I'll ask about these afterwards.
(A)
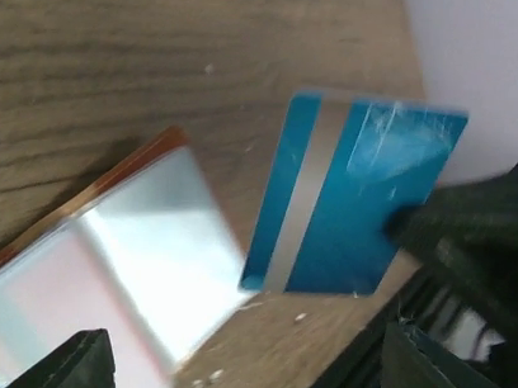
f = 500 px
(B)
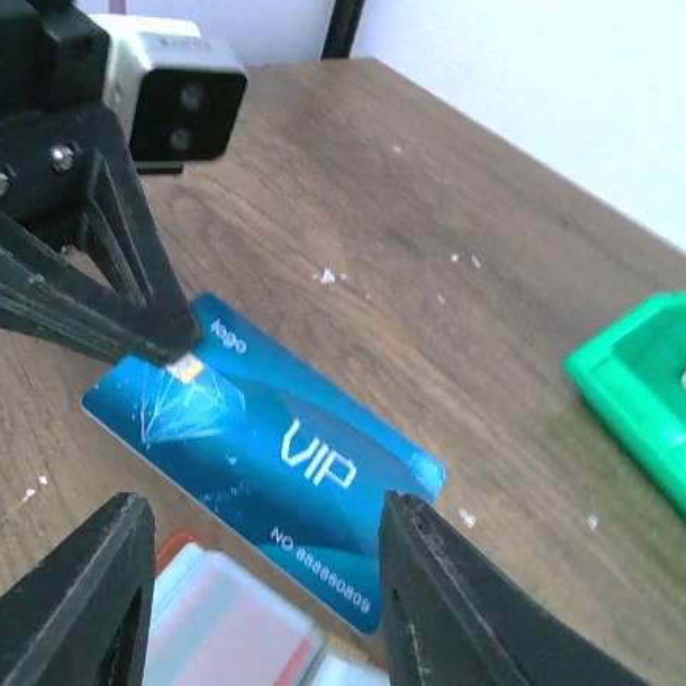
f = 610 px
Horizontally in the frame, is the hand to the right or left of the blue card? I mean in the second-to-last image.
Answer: Left
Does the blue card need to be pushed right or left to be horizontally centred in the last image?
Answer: Right
